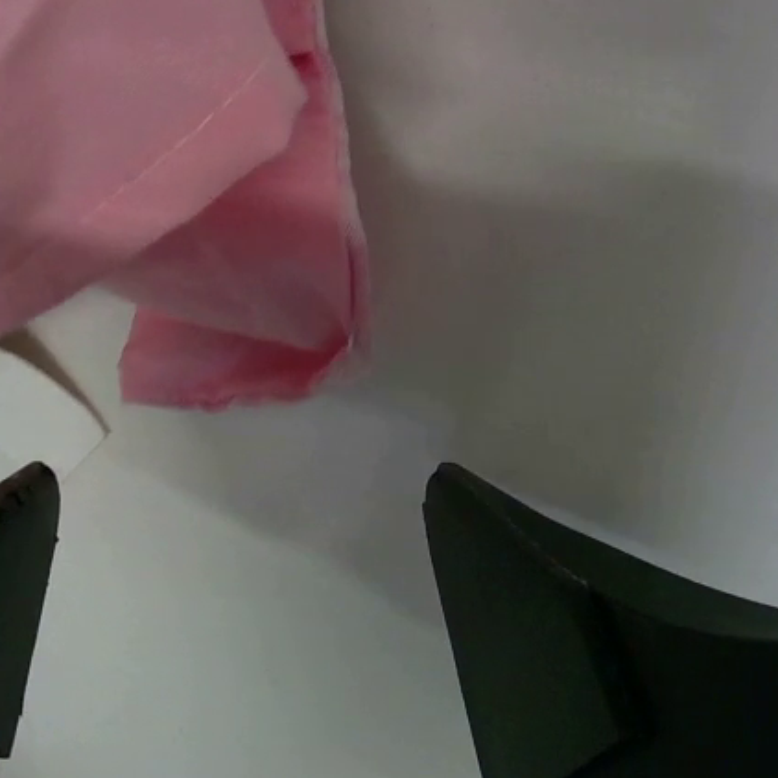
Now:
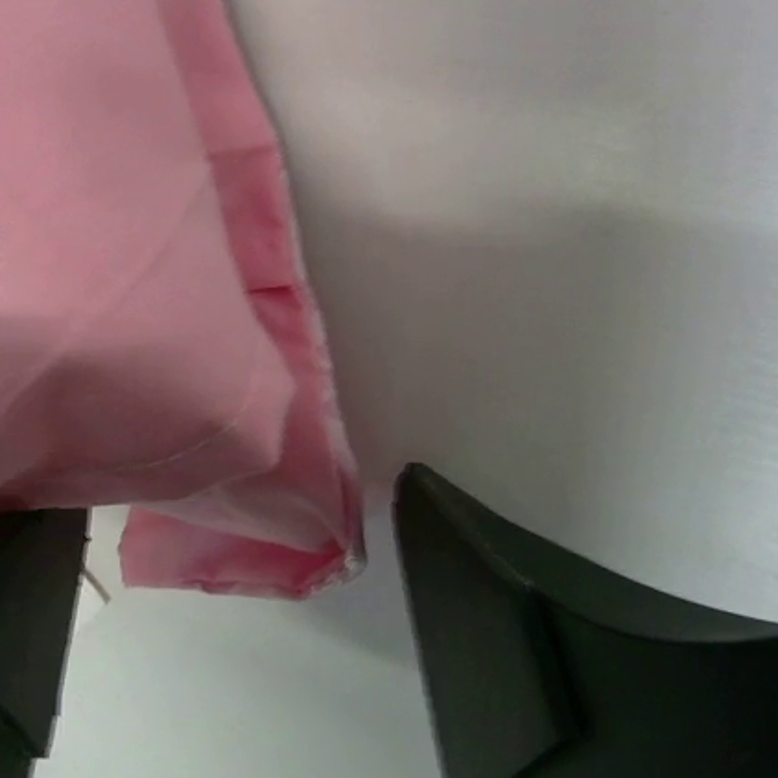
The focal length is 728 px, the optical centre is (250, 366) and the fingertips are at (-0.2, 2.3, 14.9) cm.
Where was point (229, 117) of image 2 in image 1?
out of view
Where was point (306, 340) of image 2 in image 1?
[325, 108]
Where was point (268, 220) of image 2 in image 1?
out of view
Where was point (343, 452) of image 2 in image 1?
[353, 224]
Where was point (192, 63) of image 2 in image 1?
out of view
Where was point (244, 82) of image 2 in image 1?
out of view
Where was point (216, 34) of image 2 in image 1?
out of view
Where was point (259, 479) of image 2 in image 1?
[265, 246]
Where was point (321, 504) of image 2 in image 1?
[327, 279]
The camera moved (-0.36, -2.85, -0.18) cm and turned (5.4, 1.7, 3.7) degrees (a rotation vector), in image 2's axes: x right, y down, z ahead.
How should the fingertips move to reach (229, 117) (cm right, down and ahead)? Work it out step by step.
Same point in image 1: out of view, so can't triangulate
Depth ≈ 13.4 cm
Right of the camera = (x - centre x) × depth / focal length = (229 - 250) × 13.4 / 728 = -0.4 cm
Down from the camera = (y - centre y) × depth / focal length = (117 - 366) × 13.4 / 728 = -4.6 cm
From the fingertips = (right, down, depth) - fingertips = (-0.4, -4.6, 13.4) - (-0.2, 2.3, 14.9) = (-0.2, -6.9, -1.5) cm
Would the fingertips close on that exact spot? no
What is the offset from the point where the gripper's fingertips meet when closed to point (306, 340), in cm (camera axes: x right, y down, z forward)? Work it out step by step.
Same point in image 1: (325, 108)
Lens distortion: small
Corrected for the turn = (325, 108) rotated by (-5.4, -1.7, -3.7) degrees = (287, 180)
Parallax in y = 180 - 340 = -160 px
Pixels from centre = 180 - 366 = -186 px
Depth = (focal length × move down - pixels from centre × move ahead) / parallax = (728 × (-2.85) - (-186) × (-0.18)) / (-160) = (-2074.8 - 33.48) / (-160) = -2108.28 / (-160) = 13.2 cm
Right of the camera = (x - centre x) × depth / focal length = (306 - 250) × 13.2 / 728 = 1.0 cm
Down from the camera = (y - centre y) × depth / focal length = (340 - 366) × 13.2 / 728 = -0.5 cm
From the fingertips = (right, down, depth) - fingertips = (1.0, -0.5, 13.2) - (-0.2, 2.3, 14.9) = (1.2, -2.8, -1.7) cm
Would the fingertips close on that exact spot? no
